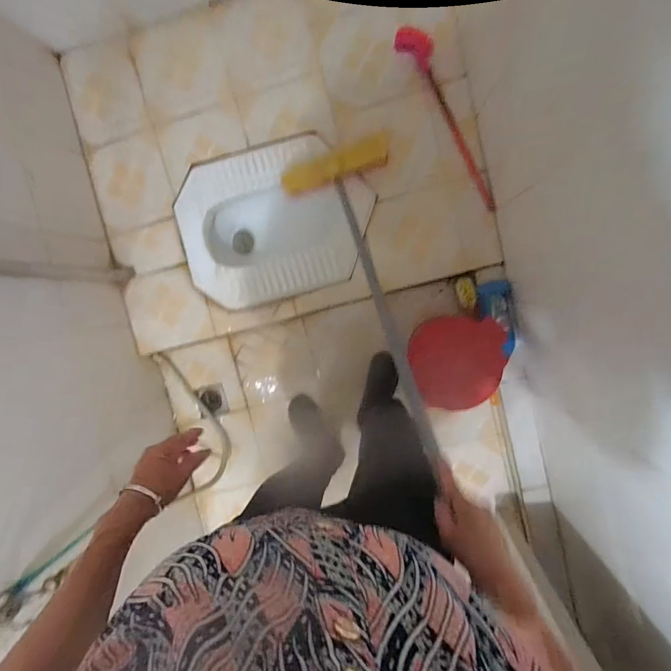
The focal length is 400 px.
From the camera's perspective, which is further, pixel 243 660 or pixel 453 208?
pixel 453 208

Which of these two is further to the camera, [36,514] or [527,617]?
[36,514]

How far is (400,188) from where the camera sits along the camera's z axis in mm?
1101

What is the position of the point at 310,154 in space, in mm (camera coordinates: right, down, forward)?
(-72, -531, 1159)

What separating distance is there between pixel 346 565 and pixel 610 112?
72.6 centimetres

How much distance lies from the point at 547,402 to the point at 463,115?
809 mm

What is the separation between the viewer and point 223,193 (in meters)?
1.205

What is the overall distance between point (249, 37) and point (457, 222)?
0.835 metres

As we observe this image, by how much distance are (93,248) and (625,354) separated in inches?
50.09

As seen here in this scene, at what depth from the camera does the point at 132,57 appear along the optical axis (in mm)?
1260

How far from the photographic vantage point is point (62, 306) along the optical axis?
1043mm

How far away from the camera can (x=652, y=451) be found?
590 mm

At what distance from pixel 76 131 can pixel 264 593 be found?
1.597 metres

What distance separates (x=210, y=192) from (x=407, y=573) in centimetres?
119.9

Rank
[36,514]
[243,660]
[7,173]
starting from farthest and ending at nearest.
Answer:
[7,173]
[36,514]
[243,660]

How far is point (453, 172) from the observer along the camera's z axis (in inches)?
42.09

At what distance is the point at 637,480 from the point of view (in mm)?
644

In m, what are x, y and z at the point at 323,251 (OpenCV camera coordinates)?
(-0.033, -0.246, 1.157)

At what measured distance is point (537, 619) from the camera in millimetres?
396

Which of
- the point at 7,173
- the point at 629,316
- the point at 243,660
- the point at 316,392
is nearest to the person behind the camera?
the point at 243,660

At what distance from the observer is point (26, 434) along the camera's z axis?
908mm

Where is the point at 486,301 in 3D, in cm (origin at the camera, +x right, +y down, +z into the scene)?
(43.2, -9.7, 112.0)
